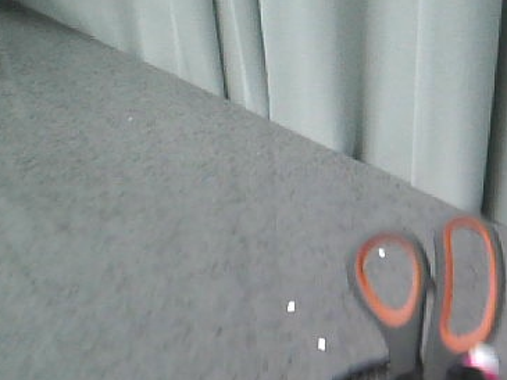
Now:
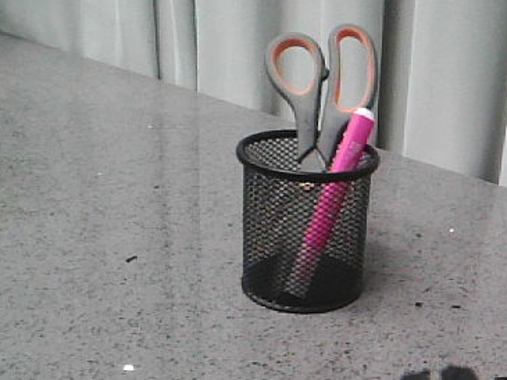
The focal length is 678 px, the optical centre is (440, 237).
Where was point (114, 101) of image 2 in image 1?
[174, 152]
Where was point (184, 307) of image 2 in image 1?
out of view
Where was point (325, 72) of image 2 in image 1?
[430, 282]
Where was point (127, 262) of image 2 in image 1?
out of view
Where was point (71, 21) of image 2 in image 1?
[125, 18]
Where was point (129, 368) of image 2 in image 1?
out of view
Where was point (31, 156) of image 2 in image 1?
[74, 278]
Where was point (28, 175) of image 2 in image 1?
[68, 322]
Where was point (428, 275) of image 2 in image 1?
out of view
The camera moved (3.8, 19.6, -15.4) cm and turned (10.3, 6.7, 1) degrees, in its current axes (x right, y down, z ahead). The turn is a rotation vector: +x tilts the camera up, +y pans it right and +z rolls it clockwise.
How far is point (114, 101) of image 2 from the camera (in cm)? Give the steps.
Same point in image 1: (174, 152)
Lens distortion: small
Without the rotation = (174, 152) rotated by (-10.3, -6.7, -1) degrees = (79, 279)
Shift in y = 279 − 101 = 178 px
Pixels from centre = 279 − 237 = 42 px
Depth = (focal length × move down − pixels from centre × move ahead) / shift = (678 × 19.6 − 42 × (-15.4)) / 178 = (13288.8 − (-646.8)) / 178 = 13935.6 / 178 = 78.3 cm
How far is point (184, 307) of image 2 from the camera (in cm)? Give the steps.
Same point in image 1: out of view, so can't triangulate
Estimated depth ≈ 42.6 cm
